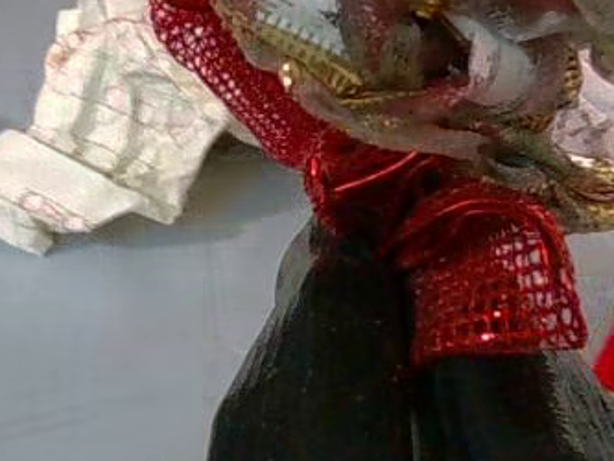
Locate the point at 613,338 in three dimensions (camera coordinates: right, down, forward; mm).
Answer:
(82, 29, 201)

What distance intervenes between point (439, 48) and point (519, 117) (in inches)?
0.45

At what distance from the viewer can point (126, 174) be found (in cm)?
23.5

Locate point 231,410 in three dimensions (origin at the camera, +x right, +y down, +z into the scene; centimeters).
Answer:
(-0.7, 1.5, 6.6)

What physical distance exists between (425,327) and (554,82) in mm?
27

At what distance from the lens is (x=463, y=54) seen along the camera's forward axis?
0.068 metres

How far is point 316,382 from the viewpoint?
6.3 centimetres

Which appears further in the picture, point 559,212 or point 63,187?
point 63,187

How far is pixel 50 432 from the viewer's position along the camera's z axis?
0.189m

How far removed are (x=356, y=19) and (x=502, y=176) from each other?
0.022 metres

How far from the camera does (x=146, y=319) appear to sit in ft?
0.730

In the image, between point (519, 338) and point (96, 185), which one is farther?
point (96, 185)

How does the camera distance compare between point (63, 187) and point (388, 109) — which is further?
point (63, 187)

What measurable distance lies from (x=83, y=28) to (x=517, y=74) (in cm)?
21.6

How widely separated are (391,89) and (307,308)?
0.070ft

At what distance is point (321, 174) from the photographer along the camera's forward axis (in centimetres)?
7.7

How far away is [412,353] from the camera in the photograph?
69 millimetres

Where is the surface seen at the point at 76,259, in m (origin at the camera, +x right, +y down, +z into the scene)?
(-0.074, 0.009, 0.243)

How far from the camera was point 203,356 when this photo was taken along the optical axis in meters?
0.212

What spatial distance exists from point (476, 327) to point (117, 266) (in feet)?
0.624

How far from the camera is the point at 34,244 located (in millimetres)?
235
